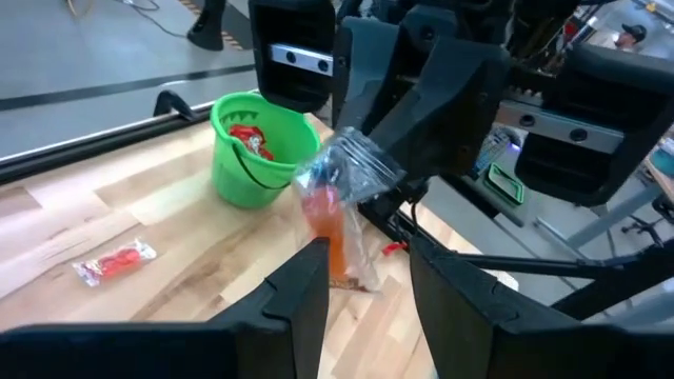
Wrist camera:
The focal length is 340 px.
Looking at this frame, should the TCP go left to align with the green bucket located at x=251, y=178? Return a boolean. True
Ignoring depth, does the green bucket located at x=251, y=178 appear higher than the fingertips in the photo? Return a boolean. True
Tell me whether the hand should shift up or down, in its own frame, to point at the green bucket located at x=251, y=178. down
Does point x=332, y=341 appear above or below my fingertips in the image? Below
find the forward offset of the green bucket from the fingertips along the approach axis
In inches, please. 14.0
